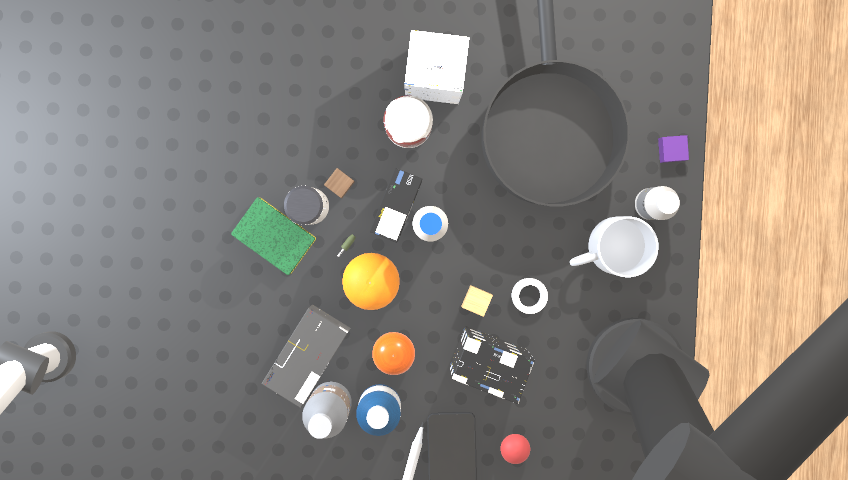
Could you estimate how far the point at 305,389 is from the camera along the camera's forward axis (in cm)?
185.7

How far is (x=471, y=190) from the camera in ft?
6.341

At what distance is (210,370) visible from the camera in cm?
193.4

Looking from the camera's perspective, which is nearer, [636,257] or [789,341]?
[636,257]

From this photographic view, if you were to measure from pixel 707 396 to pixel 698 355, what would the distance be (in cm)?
8.3

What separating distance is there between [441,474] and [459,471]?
1.04 inches

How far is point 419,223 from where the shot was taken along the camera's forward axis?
180.9 centimetres

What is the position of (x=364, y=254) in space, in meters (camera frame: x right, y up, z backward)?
(-0.084, -0.021, -1.886)

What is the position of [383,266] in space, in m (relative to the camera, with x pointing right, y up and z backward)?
(-0.057, -0.037, -1.868)

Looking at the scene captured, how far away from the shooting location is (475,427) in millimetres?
1931

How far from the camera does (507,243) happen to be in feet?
6.346

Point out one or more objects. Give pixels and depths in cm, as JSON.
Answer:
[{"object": "mug", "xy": [621, 247], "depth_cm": 193.1}, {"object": "bottle", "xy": [430, 223], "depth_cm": 178.8}]

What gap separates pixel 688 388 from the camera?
62.68 inches

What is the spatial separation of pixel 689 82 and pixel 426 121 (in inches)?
15.89

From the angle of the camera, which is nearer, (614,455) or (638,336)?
(638,336)

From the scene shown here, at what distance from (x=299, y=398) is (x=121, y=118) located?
481 mm

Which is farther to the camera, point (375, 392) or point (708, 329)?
point (708, 329)

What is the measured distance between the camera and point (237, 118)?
6.328 ft
